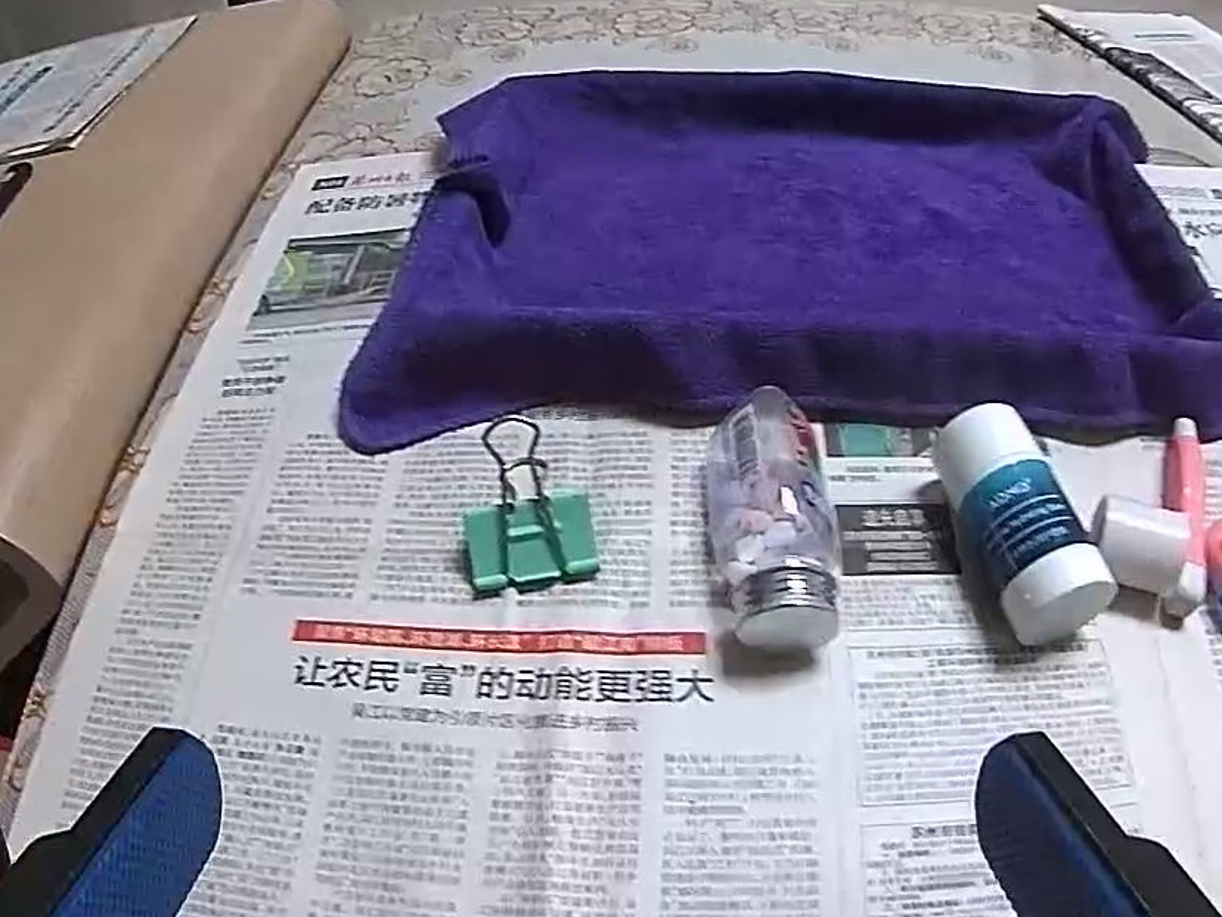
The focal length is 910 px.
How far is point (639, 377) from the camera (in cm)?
31.8
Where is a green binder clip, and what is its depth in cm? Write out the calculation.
Pixel: (527, 544)
Endpoints: (469, 511), (586, 494)
Size in the image = √((586 - 469)² + (511 - 494)²) = 118 px
Actual size ≈ 3.7 cm
Depth = focal length · actual size / size in the image = 910 · 3.7 / 118 = 28.5 cm
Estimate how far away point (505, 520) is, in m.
0.284
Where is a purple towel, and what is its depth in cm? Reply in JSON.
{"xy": [633, 242], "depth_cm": 39.4}
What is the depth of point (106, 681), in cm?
27.2
